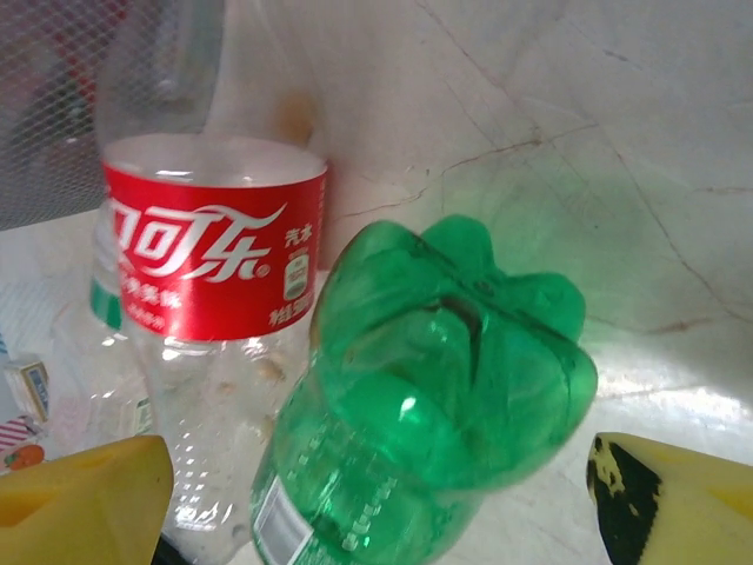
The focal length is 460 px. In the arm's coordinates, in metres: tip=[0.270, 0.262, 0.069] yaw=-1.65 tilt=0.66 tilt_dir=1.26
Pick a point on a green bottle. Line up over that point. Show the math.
Green bottle: at (451, 379)
Going straight down, the gripper lands at: (378, 458)
Offset right in the image ≈ 0.012 m
Offset up in the image ≈ 0.019 m
Image right, in the arm's axes = (cos(yaw), sin(yaw)) = (cos(-1.65), sin(-1.65)) = (-0.079, -0.997)
Image up, in the arm's axes = (-sin(yaw), cos(yaw)) = (0.997, -0.079)
Move = offset right × image right + offset up × image up = 0.012 × (-0.079, -0.997) + 0.019 × (0.997, -0.079) = (0.018, -0.013) m
New position = tip + move = (0.270, 0.262) + (0.018, -0.013) = (0.288, 0.249) m
Length of the move = √(0.018² + (-0.013)²) = 0.022 m
Lined up before moving (within 0.02 m)? 0.022 ≥ 0.02, so no
